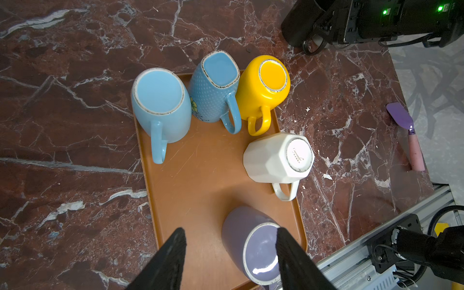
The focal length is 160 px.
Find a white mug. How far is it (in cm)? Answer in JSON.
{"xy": [278, 156], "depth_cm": 22.9}
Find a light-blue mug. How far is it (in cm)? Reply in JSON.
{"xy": [162, 107], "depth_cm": 19.4}
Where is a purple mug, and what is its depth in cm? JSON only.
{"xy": [249, 228], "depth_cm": 23.1}
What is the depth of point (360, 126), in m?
0.449
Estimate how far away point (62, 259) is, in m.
0.227
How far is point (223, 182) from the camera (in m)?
0.307
